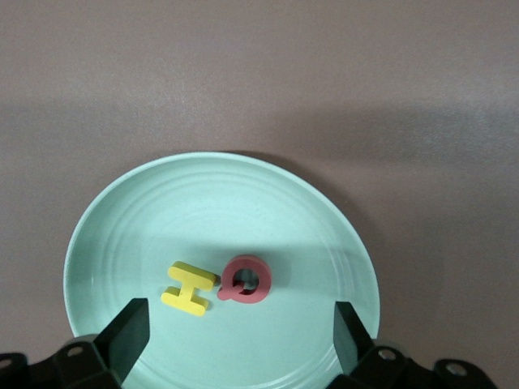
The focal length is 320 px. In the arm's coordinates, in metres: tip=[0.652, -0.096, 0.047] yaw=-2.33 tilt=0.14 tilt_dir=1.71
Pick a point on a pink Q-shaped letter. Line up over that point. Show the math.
Pink Q-shaped letter: pixel (233, 289)
Going straight down, the gripper lands at: (252, 278)
Gap right in the image ≈ -0.012 m
Gap up in the image ≈ -0.006 m
Image right, in the arm's axes = (cos(yaw), sin(yaw)) = (cos(-2.33), sin(-2.33)) = (-0.688, -0.725)
Image up, in the arm's axes = (-sin(yaw), cos(yaw)) = (0.725, -0.688)
Move = gap right * image right + gap up * image up = -0.012 * (-0.688, -0.725) + (-0.006) * (0.725, -0.688) = (0.004, 0.013) m
Target = tip + move = (0.652, -0.096) + (0.004, 0.013) = (0.656, -0.083) m
Length of the move = sqrt(0.004^2 + 0.013^2) = 0.014 m
Lined up to begin with (within 0.02 m)? 0.014 < 0.02, so yes
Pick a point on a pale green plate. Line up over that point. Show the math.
Pale green plate: pixel (200, 210)
Going straight down, the gripper lands at: (252, 278)
Gap right in the image ≈ -0.032 m
Gap up in the image ≈ 0.045 m
Image right, in the arm's axes = (cos(yaw), sin(yaw)) = (cos(-2.33), sin(-2.33)) = (-0.688, -0.725)
Image up, in the arm's axes = (-sin(yaw), cos(yaw)) = (0.725, -0.688)
Move = gap right * image right + gap up * image up = -0.032 * (-0.688, -0.725) + 0.045 * (0.725, -0.688) = (0.055, -0.008) m
Target = tip + move = (0.652, -0.096) + (0.055, -0.008) = (0.707, -0.104) m
Length of the move = sqrt(0.055^2 + (-0.008)^2) = 0.056 m
Lined up to begin with (within 0.02 m)? 0.056 >= 0.02, so no
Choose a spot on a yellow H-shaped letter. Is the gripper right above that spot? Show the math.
Yellow H-shaped letter: pixel (182, 299)
Going straight down, the gripper lands at: (252, 278)
Gap right in the image ≈ -0.046 m
Gap up in the image ≈ -0.015 m
Image right, in the arm's axes = (cos(yaw), sin(yaw)) = (cos(-2.33), sin(-2.33)) = (-0.688, -0.725)
Image up, in the arm's axes = (-sin(yaw), cos(yaw)) = (0.725, -0.688)
Move = gap right * image right + gap up * image up = -0.046 * (-0.688, -0.725) + (-0.015) * (0.725, -0.688) = (0.021, 0.044) m
Target = tip + move = (0.652, -0.096) + (0.021, 0.044) = (0.673, -0.052) m
Length of the move = sqrt(0.021^2 + 0.044^2) = 0.049 m
Lined up (within 0.02 m)? 0.049 >= 0.02, so no
